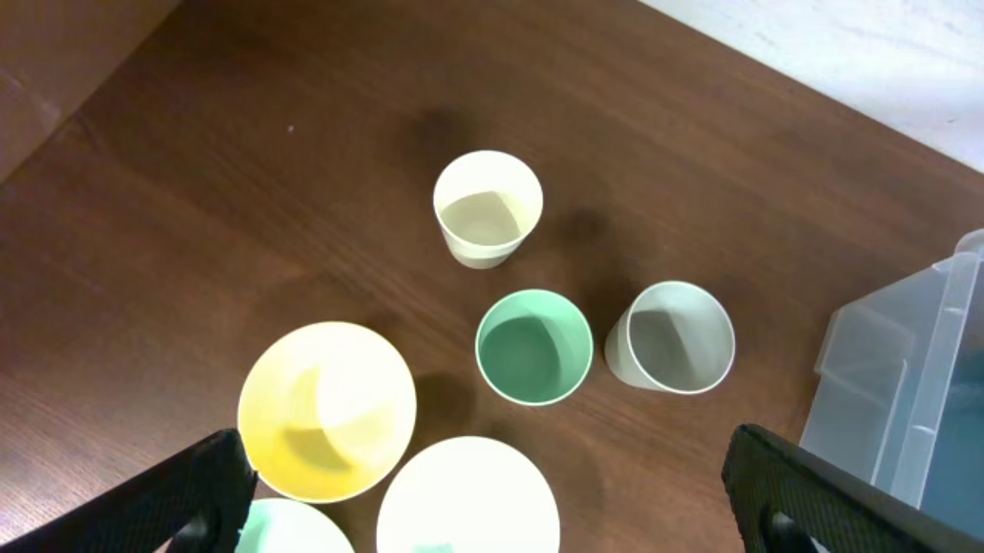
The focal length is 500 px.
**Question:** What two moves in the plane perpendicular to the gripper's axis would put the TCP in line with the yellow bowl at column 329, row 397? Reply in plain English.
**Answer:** It's 12.6 cm left and 18.1 cm down in the gripper's frame.

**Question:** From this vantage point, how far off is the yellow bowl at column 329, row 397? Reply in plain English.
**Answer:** It's about 38.7 cm away.

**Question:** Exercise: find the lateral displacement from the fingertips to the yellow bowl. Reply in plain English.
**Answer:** 12.6 cm left, approximately.

